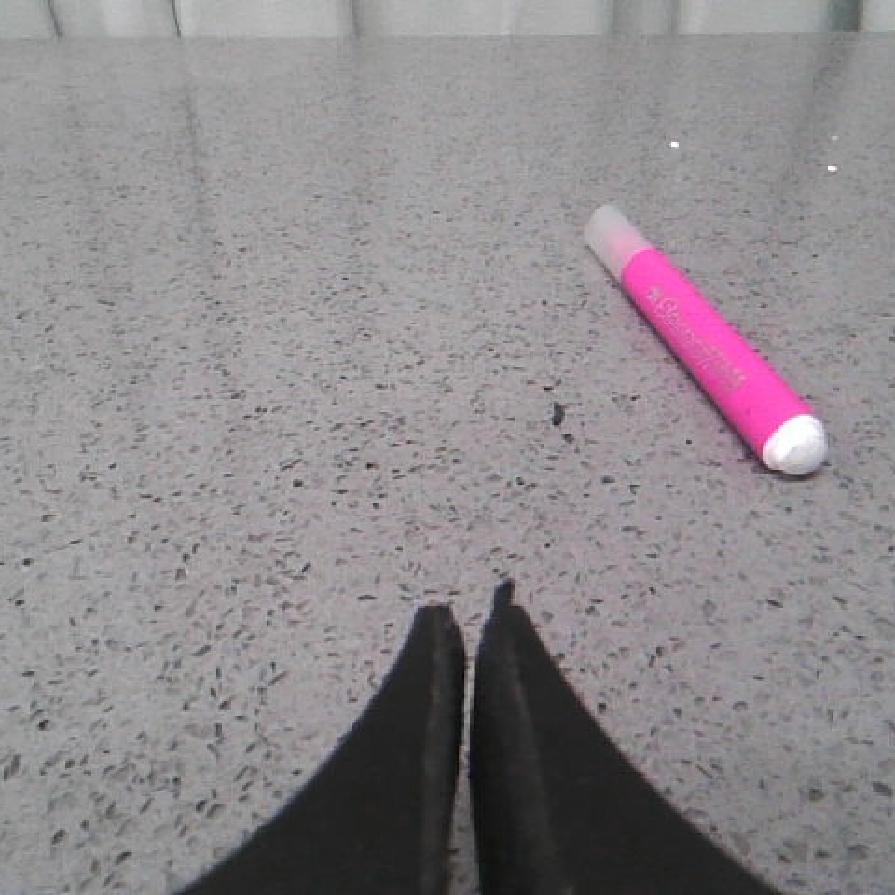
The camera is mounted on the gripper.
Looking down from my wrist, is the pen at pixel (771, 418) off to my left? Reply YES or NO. NO
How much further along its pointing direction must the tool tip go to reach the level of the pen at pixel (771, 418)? approximately 10.4 centimetres
